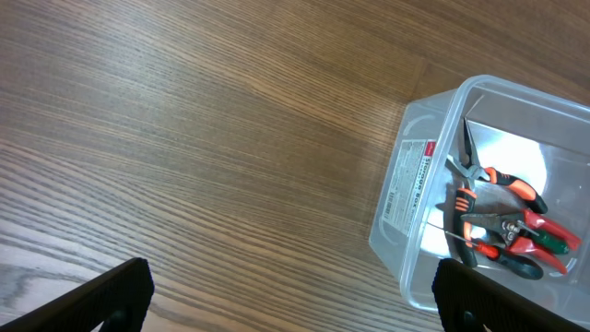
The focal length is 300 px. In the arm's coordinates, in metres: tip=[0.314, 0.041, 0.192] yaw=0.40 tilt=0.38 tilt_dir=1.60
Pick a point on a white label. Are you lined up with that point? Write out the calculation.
White label: at (417, 150)
Going straight down, the gripper lands at: (264, 178)
Error right in the picture ≈ 0.128 m
Error up in the picture ≈ 0.031 m
Picture right, in the arm's axes = (cos(yaw), sin(yaw)) = (cos(0.40), sin(0.40)) = (0.921, 0.389)
Picture up, in the arm's axes = (-sin(yaw), cos(yaw)) = (-0.389, 0.921)
Move = error right × picture right + error up × picture up = 0.128 × (0.921, 0.389) + 0.031 × (-0.389, 0.921) = (0.106, 0.078) m
Goal = tip + move = (0.314, 0.041) + (0.106, 0.078) = (0.420, 0.119) m
Distance to move = √(0.106² + 0.078²) = 0.132 m
Lined up (within 0.02 m)? 0.132 ≥ 0.02, so no
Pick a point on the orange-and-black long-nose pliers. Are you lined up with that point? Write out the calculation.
Orange-and-black long-nose pliers: at (470, 170)
Going straight down, the gripper lands at: (264, 178)
Error right in the picture ≈ 0.218 m
Error up in the picture ≈ 0.010 m
Picture right, in the arm's axes = (cos(yaw), sin(yaw)) = (cos(0.40), sin(0.40)) = (0.921, 0.389)
Picture up, in the arm's axes = (-sin(yaw), cos(yaw)) = (-0.389, 0.921)
Move = error right × picture right + error up × picture up = 0.218 × (0.921, 0.389) + 0.010 × (-0.389, 0.921) = (0.197, 0.094) m
Goal = tip + move = (0.314, 0.041) + (0.197, 0.094) = (0.511, 0.135) m
Distance to move = √(0.197² + 0.094²) = 0.218 m
Lined up (within 0.02 m)? 0.218 ≥ 0.02, so no
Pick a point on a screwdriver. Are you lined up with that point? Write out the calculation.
Screwdriver: at (519, 264)
Going straight down, the gripper lands at: (264, 178)
Error right in the picture ≈ 0.285 m
Error up in the picture ≈ -0.097 m
Picture right, in the arm's axes = (cos(yaw), sin(yaw)) = (cos(0.40), sin(0.40)) = (0.921, 0.389)
Picture up, in the arm's axes = (-sin(yaw), cos(yaw)) = (-0.389, 0.921)
Move = error right × picture right + error up × picture up = 0.285 × (0.921, 0.389) + (-0.097) × (-0.389, 0.921) = (0.300, 0.022) m
Goal = tip + move = (0.314, 0.041) + (0.300, 0.022) = (0.614, 0.063) m
Distance to move = √(0.300² + 0.022²) = 0.301 m
Lined up (within 0.02 m)? 0.301 ≥ 0.02, so no
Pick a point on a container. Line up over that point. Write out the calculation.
Container: at (529, 125)
Going straight down, the gripper lands at: (264, 178)
Error right in the picture ≈ 0.299 m
Error up in the picture ≈ 0.058 m
Picture right, in the arm's axes = (cos(yaw), sin(yaw)) = (cos(0.40), sin(0.40)) = (0.921, 0.389)
Picture up, in the arm's axes = (-sin(yaw), cos(yaw)) = (-0.389, 0.921)
Move = error right × picture right + error up × picture up = 0.299 × (0.921, 0.389) + 0.058 × (-0.389, 0.921) = (0.253, 0.170) m
Goal = tip + move = (0.314, 0.041) + (0.253, 0.170) = (0.567, 0.211) m
Distance to move = √(0.253² + 0.170²) = 0.305 m
Already lined up (within 0.02 m)? 0.305 ≥ 0.02, so no
